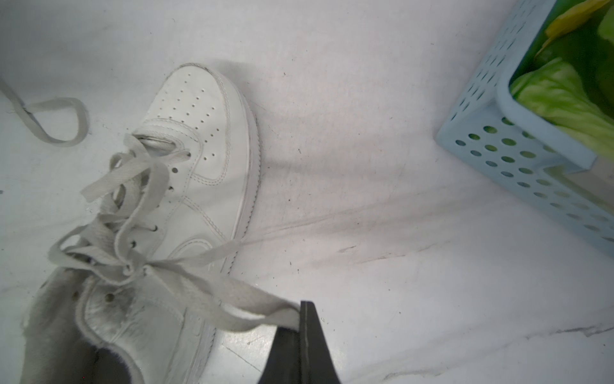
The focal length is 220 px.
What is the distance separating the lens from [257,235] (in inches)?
8.24

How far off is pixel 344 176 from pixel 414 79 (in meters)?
0.12

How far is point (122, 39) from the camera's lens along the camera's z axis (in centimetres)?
24.4

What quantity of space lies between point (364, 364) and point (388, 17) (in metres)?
0.32

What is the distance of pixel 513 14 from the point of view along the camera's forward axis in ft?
0.66

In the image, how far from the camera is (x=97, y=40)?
246 mm

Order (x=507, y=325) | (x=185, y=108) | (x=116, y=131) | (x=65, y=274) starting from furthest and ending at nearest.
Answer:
(x=116, y=131)
(x=507, y=325)
(x=185, y=108)
(x=65, y=274)

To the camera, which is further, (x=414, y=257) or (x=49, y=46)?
(x=49, y=46)

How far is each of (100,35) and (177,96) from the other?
0.18m

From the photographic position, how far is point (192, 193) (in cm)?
15.2

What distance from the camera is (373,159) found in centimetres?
21.2

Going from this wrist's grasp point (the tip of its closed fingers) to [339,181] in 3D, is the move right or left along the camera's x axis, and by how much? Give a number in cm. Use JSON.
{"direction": "right", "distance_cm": 4.0}

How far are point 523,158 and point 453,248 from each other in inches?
3.32

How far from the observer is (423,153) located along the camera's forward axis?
0.21 m

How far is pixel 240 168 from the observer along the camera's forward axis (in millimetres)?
179

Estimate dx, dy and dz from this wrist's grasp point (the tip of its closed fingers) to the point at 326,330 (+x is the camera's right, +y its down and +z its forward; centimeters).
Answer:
(2.6, 6.7, 10.1)

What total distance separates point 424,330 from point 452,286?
4.4 cm

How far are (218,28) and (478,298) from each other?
363mm

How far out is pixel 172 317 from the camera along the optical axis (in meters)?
0.13

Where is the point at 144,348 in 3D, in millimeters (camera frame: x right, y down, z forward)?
(-84, 80, 117)

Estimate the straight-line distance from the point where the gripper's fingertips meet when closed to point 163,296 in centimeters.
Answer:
8.7

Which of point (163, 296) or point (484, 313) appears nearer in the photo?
point (163, 296)

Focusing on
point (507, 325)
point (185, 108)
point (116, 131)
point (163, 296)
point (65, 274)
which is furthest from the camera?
point (116, 131)

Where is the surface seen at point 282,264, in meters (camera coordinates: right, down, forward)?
(-0.015, 0.064, 0.205)

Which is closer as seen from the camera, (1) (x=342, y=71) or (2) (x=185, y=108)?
(2) (x=185, y=108)

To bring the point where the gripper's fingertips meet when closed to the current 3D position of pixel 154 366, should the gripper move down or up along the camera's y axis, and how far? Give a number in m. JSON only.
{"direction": "down", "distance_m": 0.042}

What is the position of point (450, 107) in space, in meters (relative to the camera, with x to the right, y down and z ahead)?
(0.152, -0.079, 0.214)
